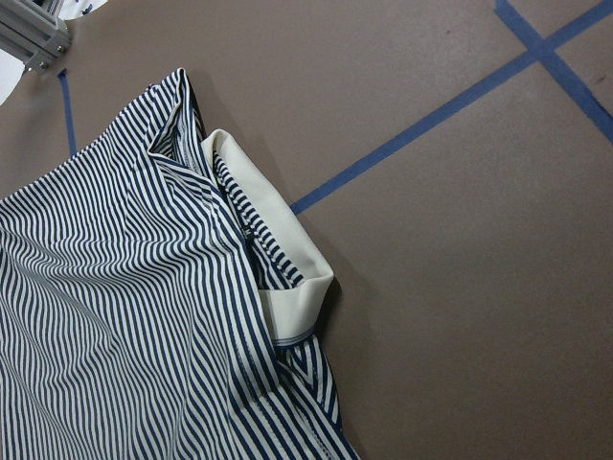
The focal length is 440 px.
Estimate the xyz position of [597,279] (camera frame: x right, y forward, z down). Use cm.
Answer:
(14.3, 21.8, 2.5)

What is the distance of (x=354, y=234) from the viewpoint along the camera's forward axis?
0.955 ft

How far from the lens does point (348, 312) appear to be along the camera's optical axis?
27.8 centimetres

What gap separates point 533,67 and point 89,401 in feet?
1.322

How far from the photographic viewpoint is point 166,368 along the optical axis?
1.058 ft

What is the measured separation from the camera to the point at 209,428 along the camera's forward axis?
0.287 meters

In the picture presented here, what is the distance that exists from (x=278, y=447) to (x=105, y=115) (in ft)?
1.279

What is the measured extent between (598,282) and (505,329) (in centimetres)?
5.0

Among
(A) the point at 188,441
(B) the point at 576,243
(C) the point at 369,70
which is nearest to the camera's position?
(B) the point at 576,243

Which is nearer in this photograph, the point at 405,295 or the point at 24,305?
the point at 405,295

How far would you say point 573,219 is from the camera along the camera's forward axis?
23.1 cm

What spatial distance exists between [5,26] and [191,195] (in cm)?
35.1

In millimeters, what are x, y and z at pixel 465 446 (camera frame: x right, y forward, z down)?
(80, 225, 111)

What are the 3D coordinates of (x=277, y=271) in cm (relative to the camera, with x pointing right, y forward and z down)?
(-2.1, 30.4, 3.0)

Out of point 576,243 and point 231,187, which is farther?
point 231,187

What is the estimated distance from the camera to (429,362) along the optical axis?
24.5 cm

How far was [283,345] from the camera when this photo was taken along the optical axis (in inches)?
10.69

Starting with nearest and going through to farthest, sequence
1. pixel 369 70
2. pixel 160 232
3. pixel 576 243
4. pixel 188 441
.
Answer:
1. pixel 576 243
2. pixel 188 441
3. pixel 369 70
4. pixel 160 232

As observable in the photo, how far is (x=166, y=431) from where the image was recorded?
0.312 m

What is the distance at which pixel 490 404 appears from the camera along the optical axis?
22.5cm

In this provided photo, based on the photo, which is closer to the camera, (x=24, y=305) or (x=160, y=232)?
(x=160, y=232)

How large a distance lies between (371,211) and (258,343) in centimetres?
11.0
